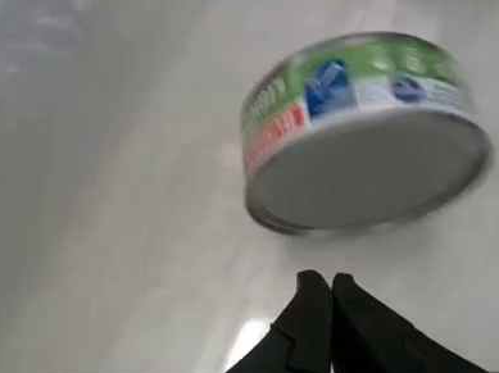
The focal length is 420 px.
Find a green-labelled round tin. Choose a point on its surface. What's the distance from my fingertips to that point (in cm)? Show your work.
Where the fingertips would meet: pixel (326, 297), depth ≈ 11.0 cm
Green-labelled round tin: pixel (367, 131), depth ≈ 12.0 cm
Ahead = object depth - fingertip depth = 12.0 - 11.0 = 1.0 cm
Right of the fingertips ≈ 1.3 cm
Down from the fingertips ≈ -4.6 cm
Distance = √(ahead² + right² + down²) = √(1.0² + 1.3² + (-4.6)²) = 4.9 cm
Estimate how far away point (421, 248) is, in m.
0.18
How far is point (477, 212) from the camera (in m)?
0.19
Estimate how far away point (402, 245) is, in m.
0.19
